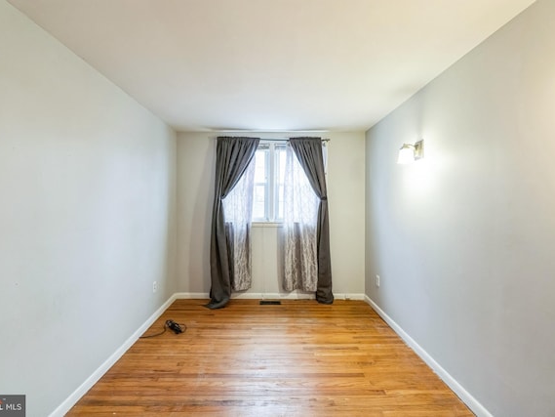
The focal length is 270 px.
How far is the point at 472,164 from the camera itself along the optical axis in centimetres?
173

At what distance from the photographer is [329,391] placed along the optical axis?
6.17ft

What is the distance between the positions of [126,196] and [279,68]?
1702 millimetres

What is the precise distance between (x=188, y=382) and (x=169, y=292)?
166 cm

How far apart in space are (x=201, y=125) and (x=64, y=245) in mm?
2142

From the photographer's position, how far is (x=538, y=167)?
1324 millimetres

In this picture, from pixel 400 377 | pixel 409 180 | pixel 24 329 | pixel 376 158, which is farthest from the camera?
pixel 376 158

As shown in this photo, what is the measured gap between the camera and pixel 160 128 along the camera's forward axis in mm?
3053

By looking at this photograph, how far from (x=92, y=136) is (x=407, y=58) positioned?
226cm

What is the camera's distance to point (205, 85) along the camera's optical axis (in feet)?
7.11

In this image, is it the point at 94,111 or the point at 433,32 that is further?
the point at 94,111

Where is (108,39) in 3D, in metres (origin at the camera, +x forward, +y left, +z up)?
(1.56, 1.01, 1.01)

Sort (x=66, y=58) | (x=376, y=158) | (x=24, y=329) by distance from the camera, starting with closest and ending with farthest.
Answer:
(x=24, y=329) → (x=66, y=58) → (x=376, y=158)

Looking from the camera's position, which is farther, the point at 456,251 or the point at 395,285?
the point at 395,285

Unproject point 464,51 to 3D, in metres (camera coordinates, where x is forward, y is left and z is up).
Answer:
(1.74, -1.20, 1.01)

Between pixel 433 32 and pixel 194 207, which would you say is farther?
pixel 194 207

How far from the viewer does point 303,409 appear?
5.60 ft

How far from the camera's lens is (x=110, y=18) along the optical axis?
137 cm

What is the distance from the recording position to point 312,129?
11.4ft

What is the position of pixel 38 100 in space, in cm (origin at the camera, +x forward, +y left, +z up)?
(143, 132, 60)

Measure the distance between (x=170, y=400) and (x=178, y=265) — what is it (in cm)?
204

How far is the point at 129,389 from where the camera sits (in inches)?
72.9

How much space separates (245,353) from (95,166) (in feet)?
6.39
